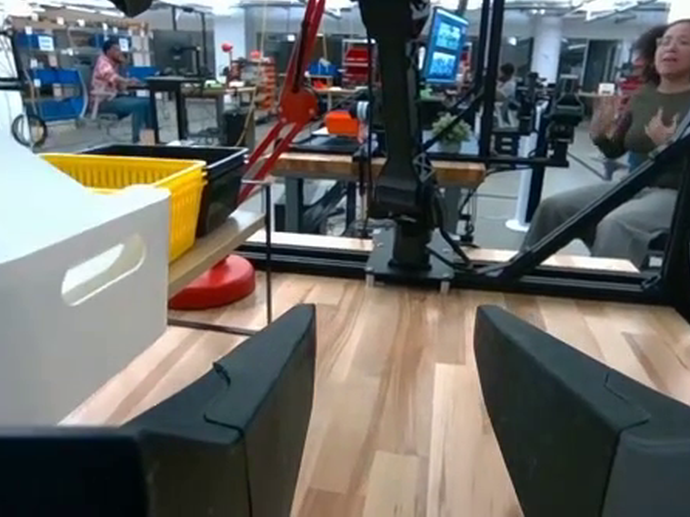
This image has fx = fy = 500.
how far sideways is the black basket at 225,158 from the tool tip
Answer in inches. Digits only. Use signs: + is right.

-5.4

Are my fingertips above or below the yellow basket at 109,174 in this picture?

below

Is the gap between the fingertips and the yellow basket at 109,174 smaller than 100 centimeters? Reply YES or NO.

YES

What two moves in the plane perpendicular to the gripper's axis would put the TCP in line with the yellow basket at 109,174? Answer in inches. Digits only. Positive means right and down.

[-9.7, 1.8]

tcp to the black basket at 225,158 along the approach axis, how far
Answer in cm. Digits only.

38.0

